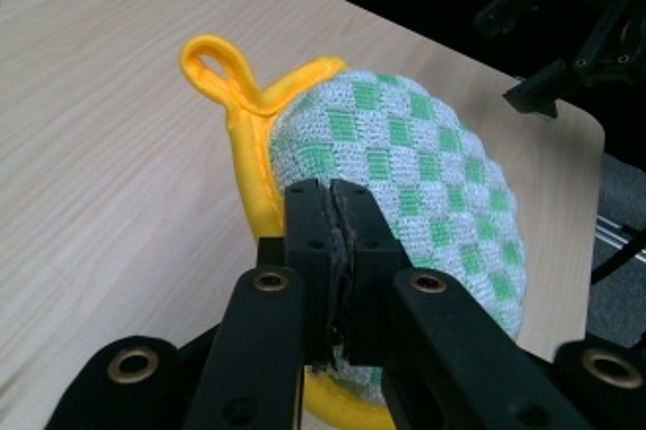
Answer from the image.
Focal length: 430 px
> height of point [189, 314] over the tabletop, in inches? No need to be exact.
0 inches
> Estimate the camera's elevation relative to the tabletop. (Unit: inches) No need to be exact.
9 inches
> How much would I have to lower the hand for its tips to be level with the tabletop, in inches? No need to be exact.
5 inches
